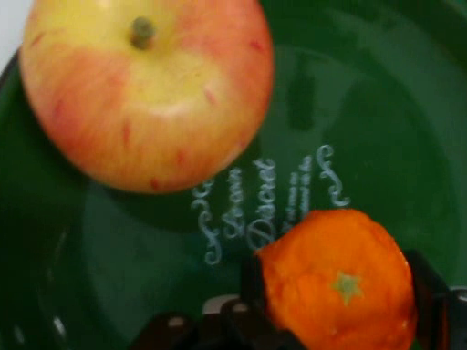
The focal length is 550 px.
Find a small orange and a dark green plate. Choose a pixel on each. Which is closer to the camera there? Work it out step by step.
Small orange: pixel (337, 275), depth ~ 16.7 cm
Dark green plate: pixel (400, 120), depth ~ 22.1 cm
Comparison: 16.7 < 22.1
Answer: small orange
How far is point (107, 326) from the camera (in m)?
0.206
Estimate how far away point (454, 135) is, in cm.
22.0
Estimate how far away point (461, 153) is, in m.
0.219
